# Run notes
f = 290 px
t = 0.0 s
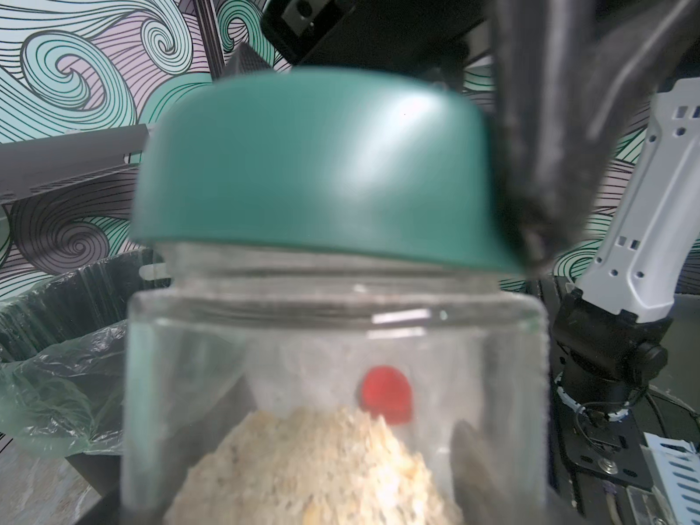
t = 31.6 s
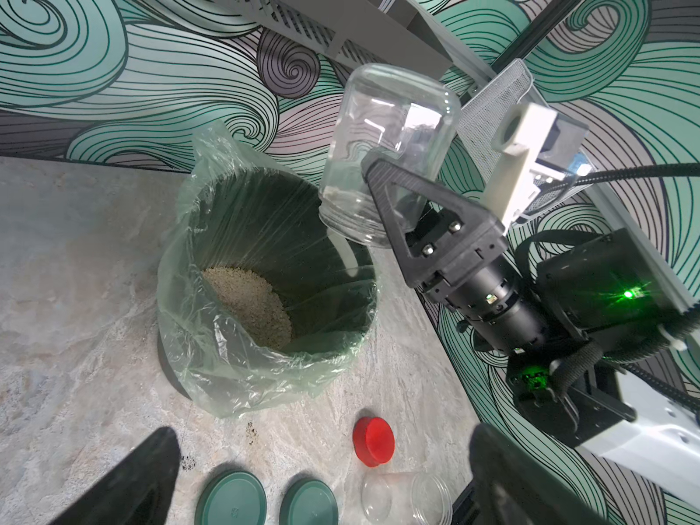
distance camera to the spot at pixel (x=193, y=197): 24.1 cm
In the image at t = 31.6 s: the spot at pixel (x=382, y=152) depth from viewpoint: 20.5 cm
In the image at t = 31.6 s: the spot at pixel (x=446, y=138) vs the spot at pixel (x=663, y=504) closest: the spot at pixel (x=446, y=138)
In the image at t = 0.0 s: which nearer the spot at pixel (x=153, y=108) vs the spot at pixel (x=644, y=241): the spot at pixel (x=644, y=241)
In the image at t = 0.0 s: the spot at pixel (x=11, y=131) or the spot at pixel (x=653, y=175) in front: the spot at pixel (x=653, y=175)
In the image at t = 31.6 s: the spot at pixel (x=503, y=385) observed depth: 75.3 cm
